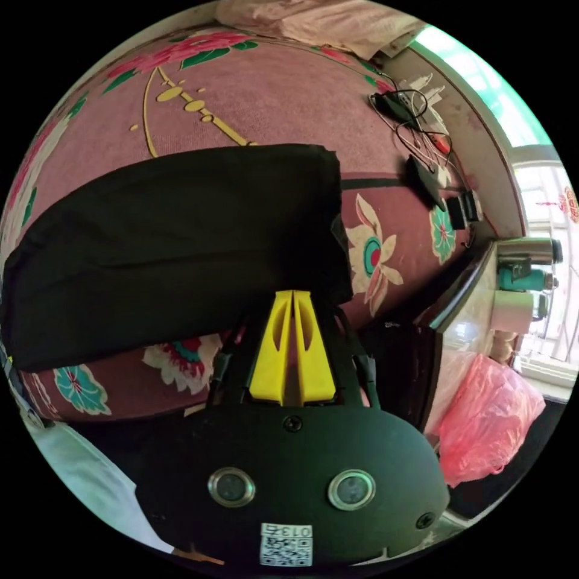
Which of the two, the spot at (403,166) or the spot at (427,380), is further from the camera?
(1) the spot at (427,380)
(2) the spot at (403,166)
(2) the spot at (403,166)
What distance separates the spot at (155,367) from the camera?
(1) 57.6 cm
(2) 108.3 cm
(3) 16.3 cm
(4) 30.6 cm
(3) 16.3 cm
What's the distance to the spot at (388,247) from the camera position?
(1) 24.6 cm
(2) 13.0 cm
(1) 24.6 cm
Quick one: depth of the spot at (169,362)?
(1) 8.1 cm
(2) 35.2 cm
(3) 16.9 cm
(3) 16.9 cm
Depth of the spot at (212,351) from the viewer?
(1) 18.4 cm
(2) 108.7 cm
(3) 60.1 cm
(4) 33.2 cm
(1) 18.4 cm
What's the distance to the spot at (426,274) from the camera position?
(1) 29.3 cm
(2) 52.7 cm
(1) 29.3 cm
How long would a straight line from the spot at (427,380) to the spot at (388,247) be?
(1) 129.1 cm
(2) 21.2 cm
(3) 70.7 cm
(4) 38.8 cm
(2) 21.2 cm
